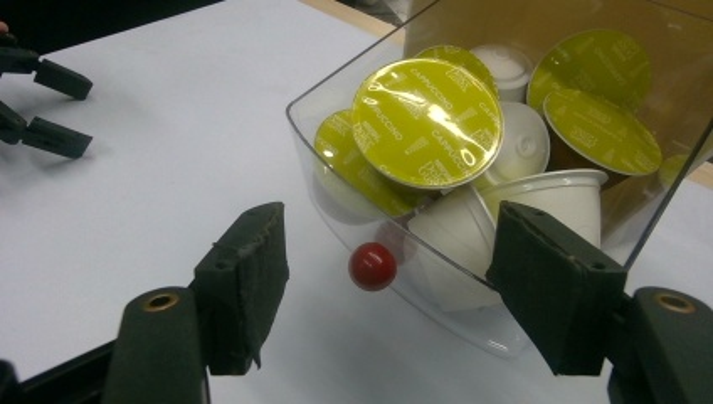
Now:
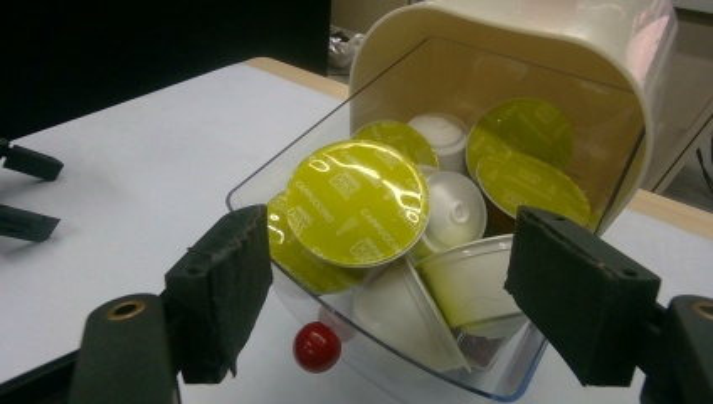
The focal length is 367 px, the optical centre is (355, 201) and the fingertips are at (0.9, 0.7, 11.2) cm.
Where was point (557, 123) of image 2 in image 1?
[636, 61]
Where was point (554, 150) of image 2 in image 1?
[626, 92]
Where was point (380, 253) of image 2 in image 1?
[450, 176]
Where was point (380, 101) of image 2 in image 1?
[436, 29]
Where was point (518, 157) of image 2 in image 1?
[587, 96]
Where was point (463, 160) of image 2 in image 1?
[523, 96]
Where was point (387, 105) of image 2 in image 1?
[443, 33]
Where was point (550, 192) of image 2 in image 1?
[621, 134]
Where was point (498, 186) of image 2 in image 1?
[567, 122]
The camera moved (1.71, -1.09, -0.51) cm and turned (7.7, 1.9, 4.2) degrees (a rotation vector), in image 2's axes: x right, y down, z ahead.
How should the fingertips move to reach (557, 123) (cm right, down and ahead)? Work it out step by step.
Match in image 1: (636, 61)
Lens distortion: small
Without the rotation = (636, 61) rotated by (-7.7, -1.9, -4.2) degrees = (597, 99)
Disparity in x = 597 - 557 = 40 px
Pixels from centre = 597 - 355 = 242 px
Depth = (focal length · move right - pixels from centre · move ahead) / disparity = (367 · 1.71 - 242 · (-0.51)) / 40 = (627.57 - (-123.42)) / 40 = 750.99 / 40 = 18.8 cm
Right of the camera = (x - centre x) · depth / focal length = (557 - 355) · 18.8 / 367 = 10.3 cm
Down from the camera = (y - centre y) · depth / focal length = (123 - 201) · 18.8 / 367 = -4.0 cm
Offset = (right, down, depth) - fingertips = (10.3, -4.0, 18.8) - (0.9, 0.7, 11.2) = (9.4, -4.7, 7.6) cm
Between the fingers? no
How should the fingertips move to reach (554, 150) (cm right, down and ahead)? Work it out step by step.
Match in image 1: (626, 92)
Lens distortion: small
Without the rotation = (626, 92) rotated by (-7.7, -1.9, -4.2) degrees = (593, 128)
Disparity in x = 593 - 554 = 39 px
Pixels from centre = 593 - 355 = 238 px
Depth = (focal length · move right - pixels from centre · move ahead) / disparity = (367 · 1.71 - 238 · (-0.51)) / 39 = (627.57 - (-121.38)) / 39 = 748.95 / 39 = 19.2 cm
Right of the camera = (x - centre x) · depth / focal length = (554 - 355) · 19.2 / 367 = 10.4 cm
Down from the camera = (y - centre y) · depth / focal length = (150 - 201) · 19.2 / 367 = -2.7 cm
Offset = (right, down, depth) - fingertips = (10.4, -2.7, 19.2) - (0.9, 0.7, 11.2) = (9.5, -3.4, 8.0) cm
Between the fingers? no
